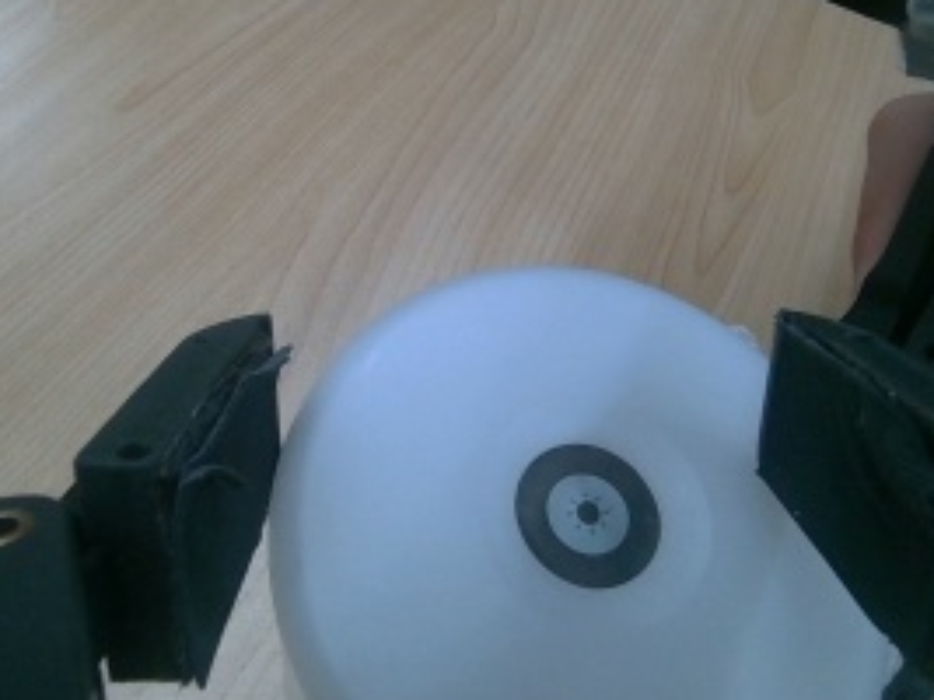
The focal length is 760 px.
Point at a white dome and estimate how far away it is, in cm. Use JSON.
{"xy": [540, 516], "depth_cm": 9.8}
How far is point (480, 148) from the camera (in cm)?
30.7
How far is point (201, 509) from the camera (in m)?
0.07
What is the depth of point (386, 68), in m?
0.33
